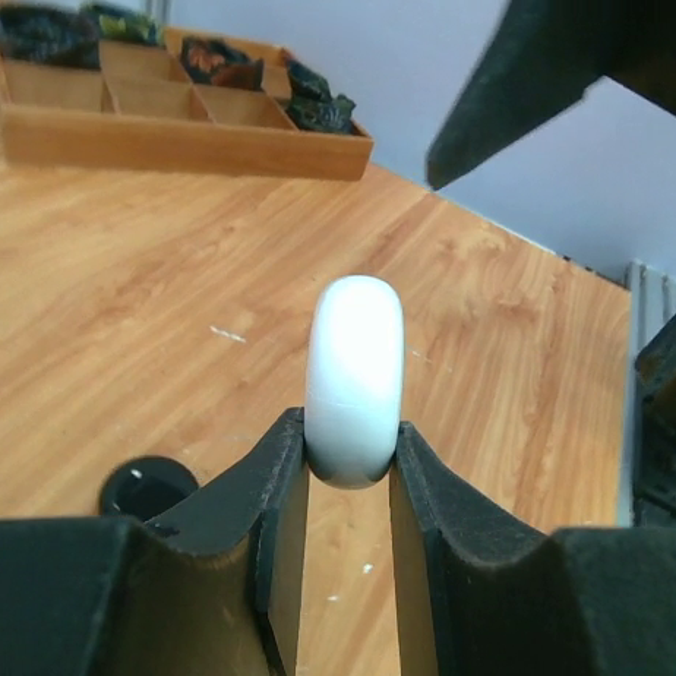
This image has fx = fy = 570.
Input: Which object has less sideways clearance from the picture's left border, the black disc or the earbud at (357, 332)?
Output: The black disc.
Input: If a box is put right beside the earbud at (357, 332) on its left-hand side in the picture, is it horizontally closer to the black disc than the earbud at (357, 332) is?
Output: Yes.
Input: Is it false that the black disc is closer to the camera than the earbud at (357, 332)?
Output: Yes.
